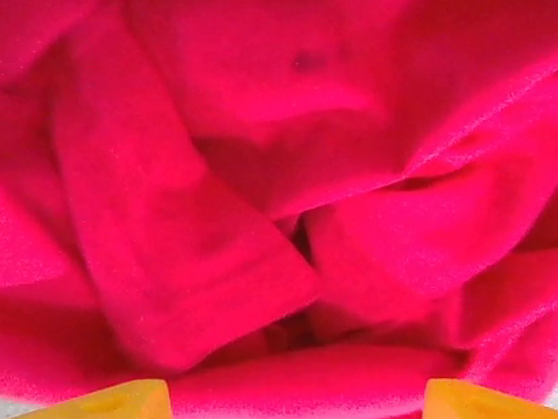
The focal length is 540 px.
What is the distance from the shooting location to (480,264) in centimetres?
19.5

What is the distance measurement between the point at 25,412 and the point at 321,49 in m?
0.191

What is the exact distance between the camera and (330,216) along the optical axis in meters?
0.187

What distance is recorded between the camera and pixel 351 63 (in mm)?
181

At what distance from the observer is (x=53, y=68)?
160 millimetres

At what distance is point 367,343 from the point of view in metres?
0.203

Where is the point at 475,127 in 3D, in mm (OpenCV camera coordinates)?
(61, -26, 166)

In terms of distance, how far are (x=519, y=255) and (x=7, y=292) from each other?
0.610ft

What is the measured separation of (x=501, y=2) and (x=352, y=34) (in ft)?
0.156

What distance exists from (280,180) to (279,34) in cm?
4.9

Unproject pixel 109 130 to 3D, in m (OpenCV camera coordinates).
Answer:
(-0.051, -0.024, 0.163)

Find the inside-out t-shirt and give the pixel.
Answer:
[255,153]

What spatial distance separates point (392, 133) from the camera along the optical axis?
0.178 meters

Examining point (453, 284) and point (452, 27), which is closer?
point (452, 27)

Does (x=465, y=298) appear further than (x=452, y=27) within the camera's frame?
Yes

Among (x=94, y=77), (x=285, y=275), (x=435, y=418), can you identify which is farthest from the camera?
(x=285, y=275)

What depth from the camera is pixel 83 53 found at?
0.537 feet

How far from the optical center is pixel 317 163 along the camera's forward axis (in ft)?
0.601
